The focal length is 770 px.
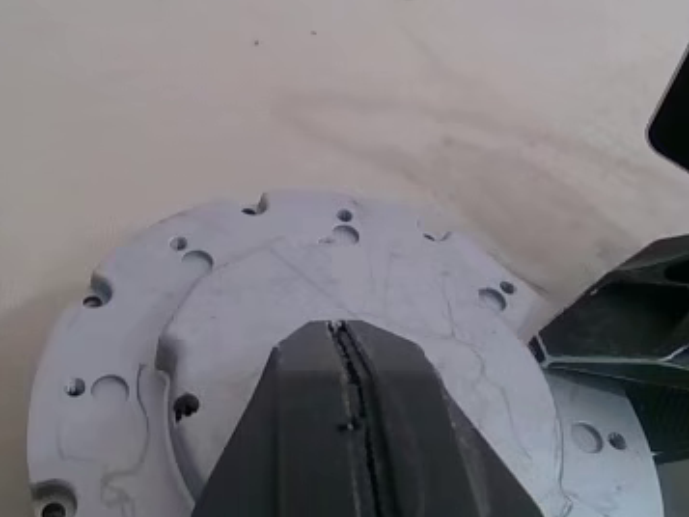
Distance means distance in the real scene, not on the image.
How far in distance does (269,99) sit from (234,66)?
0.017 metres

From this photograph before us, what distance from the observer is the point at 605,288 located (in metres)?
0.132

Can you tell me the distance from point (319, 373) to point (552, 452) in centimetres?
4.9

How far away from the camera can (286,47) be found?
0.803ft

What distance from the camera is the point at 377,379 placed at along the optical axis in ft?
0.251

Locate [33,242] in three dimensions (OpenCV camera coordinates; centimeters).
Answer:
(-6.6, -0.4, 15.5)

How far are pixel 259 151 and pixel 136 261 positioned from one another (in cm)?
9.0

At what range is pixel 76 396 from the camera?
10.1 cm

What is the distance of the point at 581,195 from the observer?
9.61 inches

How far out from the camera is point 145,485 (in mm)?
94

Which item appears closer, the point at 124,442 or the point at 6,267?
the point at 124,442

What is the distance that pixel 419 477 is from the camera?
0.212 ft

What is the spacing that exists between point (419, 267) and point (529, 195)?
11.3 cm

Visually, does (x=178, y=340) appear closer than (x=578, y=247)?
Yes

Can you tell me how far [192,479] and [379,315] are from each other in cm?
4.2

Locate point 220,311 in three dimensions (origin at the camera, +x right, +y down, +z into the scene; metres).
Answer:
(-0.019, 0.008, 0.114)

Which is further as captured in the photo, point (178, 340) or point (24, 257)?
point (24, 257)

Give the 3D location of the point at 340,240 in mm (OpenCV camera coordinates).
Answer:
(-1, -3, 134)

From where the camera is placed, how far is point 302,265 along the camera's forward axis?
0.125 metres

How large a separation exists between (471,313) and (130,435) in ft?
0.191

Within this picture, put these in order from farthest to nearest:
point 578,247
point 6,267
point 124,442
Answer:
point 578,247 > point 6,267 > point 124,442

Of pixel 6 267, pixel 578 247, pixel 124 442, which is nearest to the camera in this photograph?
pixel 124 442

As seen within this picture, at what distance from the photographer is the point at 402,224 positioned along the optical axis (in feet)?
0.457
